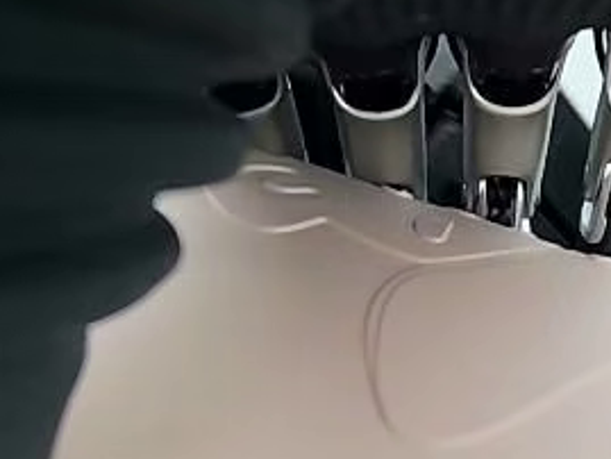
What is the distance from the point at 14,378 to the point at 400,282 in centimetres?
5.9

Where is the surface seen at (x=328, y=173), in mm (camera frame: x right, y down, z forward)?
(4, -9, 122)

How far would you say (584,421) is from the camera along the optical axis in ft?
0.323

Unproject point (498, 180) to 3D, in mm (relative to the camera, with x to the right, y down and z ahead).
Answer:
(40, -10, 149)

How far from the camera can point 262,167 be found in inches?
4.75

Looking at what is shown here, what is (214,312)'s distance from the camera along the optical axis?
0.357ft

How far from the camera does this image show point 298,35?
0.067m

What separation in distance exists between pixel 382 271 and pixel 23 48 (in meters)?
0.068

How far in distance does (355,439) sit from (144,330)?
1.34 inches

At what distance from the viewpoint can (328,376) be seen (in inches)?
4.11

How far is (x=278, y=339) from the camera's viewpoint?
0.350 ft

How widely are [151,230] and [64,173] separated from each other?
0.011 metres

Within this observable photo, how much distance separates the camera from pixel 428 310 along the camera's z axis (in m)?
0.108

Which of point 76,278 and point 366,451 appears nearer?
point 76,278

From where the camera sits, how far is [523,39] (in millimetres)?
87

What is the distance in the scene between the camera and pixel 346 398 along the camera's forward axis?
0.103 m

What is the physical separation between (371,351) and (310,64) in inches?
2.85

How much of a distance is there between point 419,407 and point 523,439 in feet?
0.053

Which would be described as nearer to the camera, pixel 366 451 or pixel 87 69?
pixel 87 69

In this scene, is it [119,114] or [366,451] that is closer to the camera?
[119,114]

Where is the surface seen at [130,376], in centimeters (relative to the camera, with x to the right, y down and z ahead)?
(-2.4, 2.1, 10.6)
